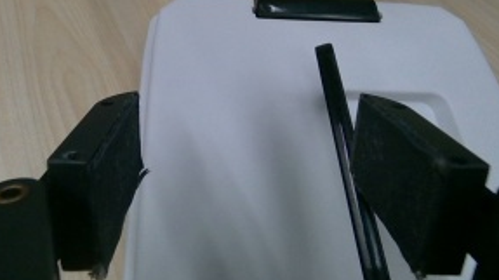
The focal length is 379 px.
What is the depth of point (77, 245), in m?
0.072
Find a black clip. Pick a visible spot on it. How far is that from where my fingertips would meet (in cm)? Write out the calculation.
Where the fingertips would meet: at (239, 112), depth: about 11.2 cm
Black clip: at (315, 8), depth: about 19.9 cm
Ahead = object depth - fingertip depth = 19.9 - 11.2 = 8.7 cm
Right of the fingertips: about 4.7 cm
Down from the fingertips: about -5.0 cm
Straight-line distance = sqrt(ahead^2 + right^2 + down^2) = sqrt(8.7^2 + 4.7^2 + (-5.0)^2) = 11.1 cm
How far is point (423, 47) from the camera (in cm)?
19.4
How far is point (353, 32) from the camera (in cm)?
19.6
